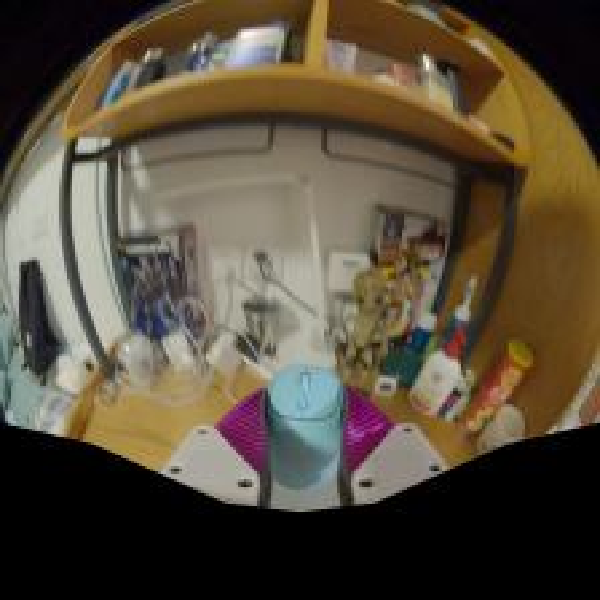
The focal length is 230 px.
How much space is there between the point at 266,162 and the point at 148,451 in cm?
62.6

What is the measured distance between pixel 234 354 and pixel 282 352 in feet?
0.399

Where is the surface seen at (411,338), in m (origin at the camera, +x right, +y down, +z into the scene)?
(0.312, 0.112, 0.604)

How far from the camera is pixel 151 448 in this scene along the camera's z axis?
11.51 inches

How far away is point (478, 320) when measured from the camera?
427 millimetres

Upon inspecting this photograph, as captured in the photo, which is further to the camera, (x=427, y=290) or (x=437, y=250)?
(x=427, y=290)

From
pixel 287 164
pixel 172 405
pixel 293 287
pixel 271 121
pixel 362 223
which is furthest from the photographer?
pixel 293 287

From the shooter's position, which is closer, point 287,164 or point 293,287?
point 287,164

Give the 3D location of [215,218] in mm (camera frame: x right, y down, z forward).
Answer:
(-192, -183, 485)

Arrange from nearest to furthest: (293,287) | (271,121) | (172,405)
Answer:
(271,121) → (172,405) → (293,287)

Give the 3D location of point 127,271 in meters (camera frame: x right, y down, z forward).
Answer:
(-0.407, -0.064, 0.436)

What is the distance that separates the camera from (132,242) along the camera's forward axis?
40.7cm

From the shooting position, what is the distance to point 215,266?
20.97 inches

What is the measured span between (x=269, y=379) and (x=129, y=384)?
0.338 metres

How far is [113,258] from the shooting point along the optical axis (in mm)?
449

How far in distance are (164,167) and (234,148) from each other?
17.6 cm

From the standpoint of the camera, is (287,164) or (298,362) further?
(298,362)

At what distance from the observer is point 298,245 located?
0.531 m

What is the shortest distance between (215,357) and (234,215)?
310mm

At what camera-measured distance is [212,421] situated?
0.383 metres

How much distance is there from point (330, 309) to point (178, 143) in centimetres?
56.3

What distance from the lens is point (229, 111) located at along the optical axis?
0.268 meters

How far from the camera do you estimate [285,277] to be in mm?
565
